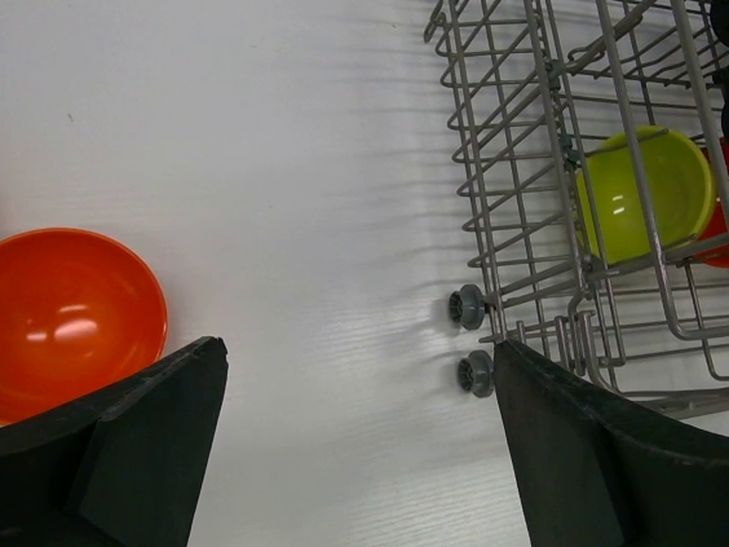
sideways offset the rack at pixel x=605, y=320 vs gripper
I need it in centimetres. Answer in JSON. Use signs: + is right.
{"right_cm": 19.8}

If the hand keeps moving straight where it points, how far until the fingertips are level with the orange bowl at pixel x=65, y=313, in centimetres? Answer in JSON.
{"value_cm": 10.5}

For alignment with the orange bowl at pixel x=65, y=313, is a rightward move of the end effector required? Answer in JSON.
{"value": false}

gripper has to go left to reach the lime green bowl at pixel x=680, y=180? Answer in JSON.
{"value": false}

